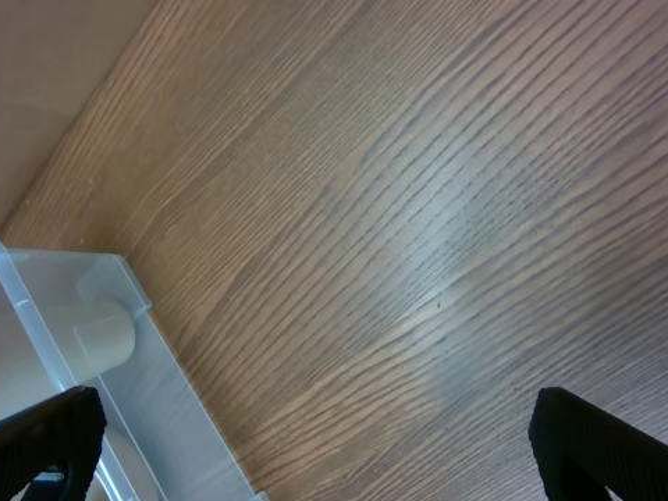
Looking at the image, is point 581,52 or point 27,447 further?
point 581,52

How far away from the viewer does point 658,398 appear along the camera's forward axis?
29.6 cm

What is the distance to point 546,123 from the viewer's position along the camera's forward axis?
0.31m

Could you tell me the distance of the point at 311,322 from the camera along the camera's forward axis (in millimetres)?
380

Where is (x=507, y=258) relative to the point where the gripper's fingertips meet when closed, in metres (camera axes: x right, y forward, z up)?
(0.126, 0.228, 0.029)

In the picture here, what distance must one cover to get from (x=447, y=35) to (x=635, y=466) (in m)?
0.32

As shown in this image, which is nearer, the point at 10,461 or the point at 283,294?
the point at 10,461

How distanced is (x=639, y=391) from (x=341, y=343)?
8.04 inches

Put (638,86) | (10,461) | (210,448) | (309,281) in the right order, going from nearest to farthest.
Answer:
(10,461) < (638,86) < (309,281) < (210,448)

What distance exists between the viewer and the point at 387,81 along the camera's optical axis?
0.35m

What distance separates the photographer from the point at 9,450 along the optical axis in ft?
0.21

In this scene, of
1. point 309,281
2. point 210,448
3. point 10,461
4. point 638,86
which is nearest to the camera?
point 10,461

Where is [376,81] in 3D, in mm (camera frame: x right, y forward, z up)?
(32, 350, 130)

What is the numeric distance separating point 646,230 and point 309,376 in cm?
26.4

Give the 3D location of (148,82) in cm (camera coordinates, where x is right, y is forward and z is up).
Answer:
(-18.1, 42.9, 16.3)

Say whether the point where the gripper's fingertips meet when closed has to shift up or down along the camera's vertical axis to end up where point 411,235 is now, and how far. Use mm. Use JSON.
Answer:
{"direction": "up", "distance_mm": 45}

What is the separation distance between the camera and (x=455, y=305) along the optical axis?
33.8cm

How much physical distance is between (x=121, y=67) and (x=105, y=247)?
184 millimetres

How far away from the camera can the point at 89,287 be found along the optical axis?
0.39 m

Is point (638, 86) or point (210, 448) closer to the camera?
point (638, 86)

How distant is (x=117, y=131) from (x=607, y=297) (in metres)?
0.45

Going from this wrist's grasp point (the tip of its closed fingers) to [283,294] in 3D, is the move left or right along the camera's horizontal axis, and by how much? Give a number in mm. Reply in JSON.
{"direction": "left", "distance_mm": 39}

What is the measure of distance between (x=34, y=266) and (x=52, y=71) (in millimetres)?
193

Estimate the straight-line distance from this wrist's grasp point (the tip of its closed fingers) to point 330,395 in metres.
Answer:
0.30

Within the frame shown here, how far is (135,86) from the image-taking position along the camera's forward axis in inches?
17.13

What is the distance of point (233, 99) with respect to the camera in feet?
1.30

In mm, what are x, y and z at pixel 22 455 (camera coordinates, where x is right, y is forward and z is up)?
(-49, 69, -33)
